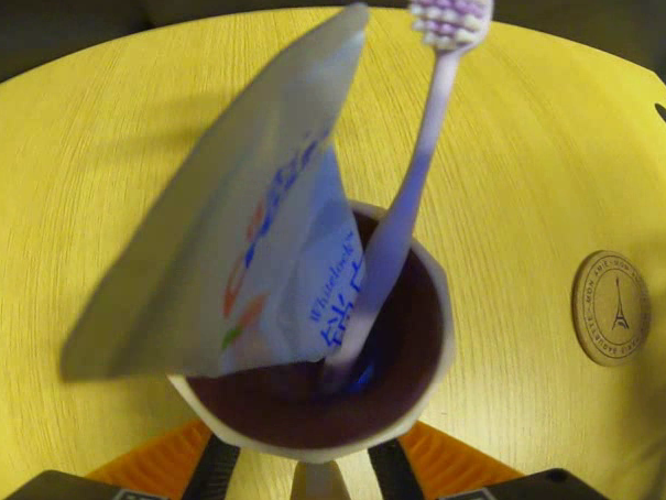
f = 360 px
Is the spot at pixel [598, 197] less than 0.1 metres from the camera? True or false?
False
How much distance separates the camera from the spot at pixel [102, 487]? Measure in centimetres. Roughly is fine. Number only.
5
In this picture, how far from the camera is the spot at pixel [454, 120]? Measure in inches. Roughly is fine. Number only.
9
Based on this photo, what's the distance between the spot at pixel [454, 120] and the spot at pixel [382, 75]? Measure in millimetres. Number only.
64
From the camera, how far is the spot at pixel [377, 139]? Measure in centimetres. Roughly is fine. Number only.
21
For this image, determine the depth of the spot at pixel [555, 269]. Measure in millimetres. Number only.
191
